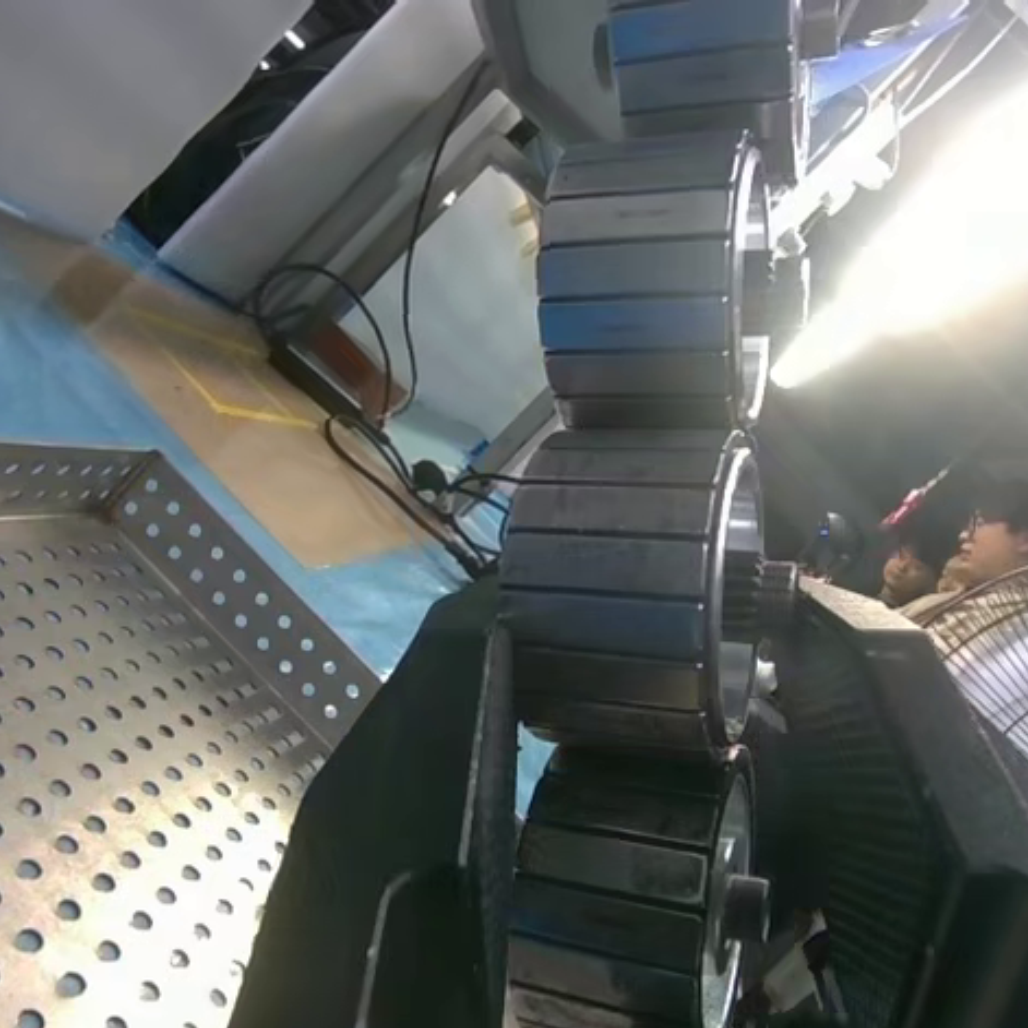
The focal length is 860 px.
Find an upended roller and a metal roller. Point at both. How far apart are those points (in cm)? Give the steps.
Upended roller: pixel (634, 533), depth ≈ 8.8 cm
Metal roller: pixel (653, 230), depth ≈ 9.5 cm
Difference in the image plane ≈ 3.4 cm
Depth difference = 9.5 - 8.8 = 0.7 cm
Straight-line distance = √(difference in the image plane² + depth difference²) = √(3.4² + 0.7²) = 3.5 cm
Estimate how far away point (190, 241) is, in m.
0.841
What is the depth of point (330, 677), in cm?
37.4
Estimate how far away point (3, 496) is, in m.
0.306
